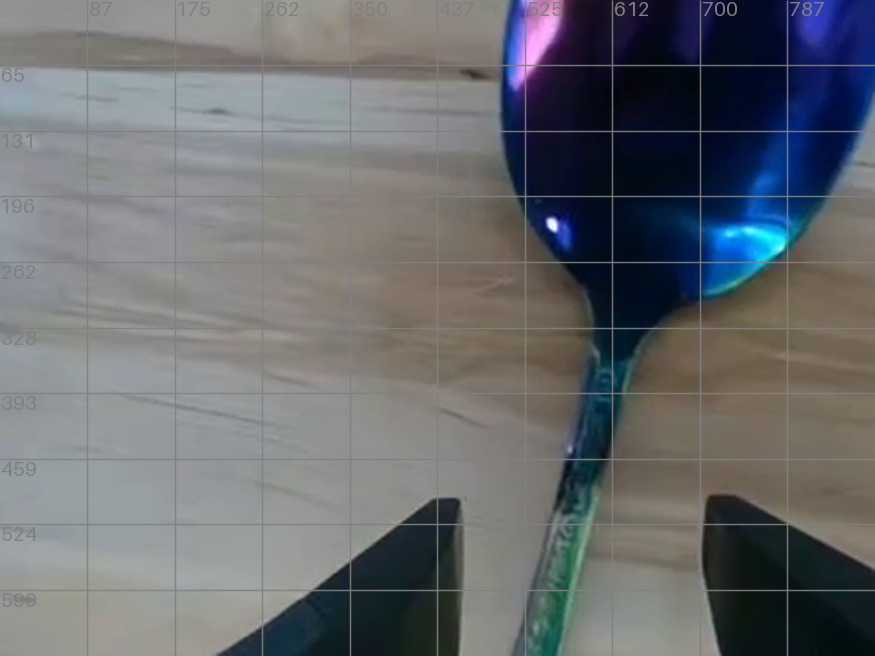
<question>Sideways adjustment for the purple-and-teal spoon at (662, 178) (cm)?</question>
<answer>Probably 0.8 centimetres to the right.</answer>
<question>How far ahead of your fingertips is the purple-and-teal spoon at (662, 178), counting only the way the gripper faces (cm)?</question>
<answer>Around 1.0 centimetres to go.</answer>
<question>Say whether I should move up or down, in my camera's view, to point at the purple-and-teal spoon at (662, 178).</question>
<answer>That's a move up.</answer>
